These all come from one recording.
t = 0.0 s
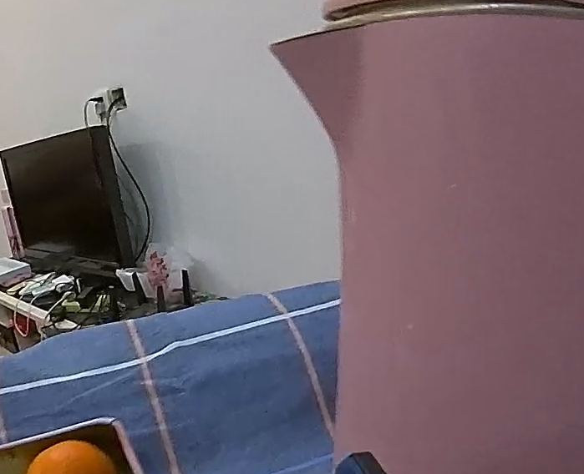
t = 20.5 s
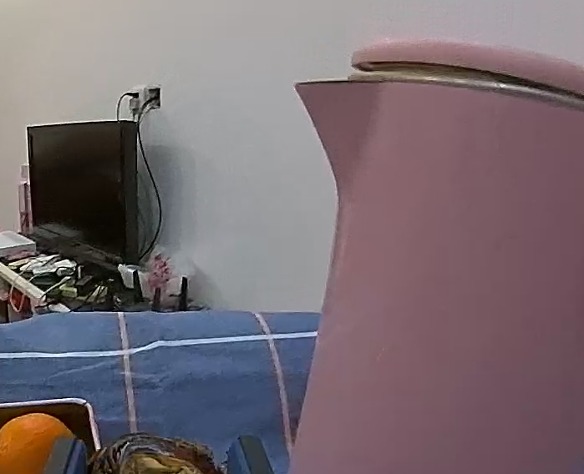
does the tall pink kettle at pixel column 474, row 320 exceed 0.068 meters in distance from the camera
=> Yep
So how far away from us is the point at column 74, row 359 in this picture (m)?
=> 0.276 meters
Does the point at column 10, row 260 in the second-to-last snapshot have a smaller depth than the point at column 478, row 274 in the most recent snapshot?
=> Nope
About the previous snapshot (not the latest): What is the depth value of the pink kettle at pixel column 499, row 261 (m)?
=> 0.135 meters
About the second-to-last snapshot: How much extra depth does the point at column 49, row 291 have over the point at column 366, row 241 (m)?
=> 1.417 meters
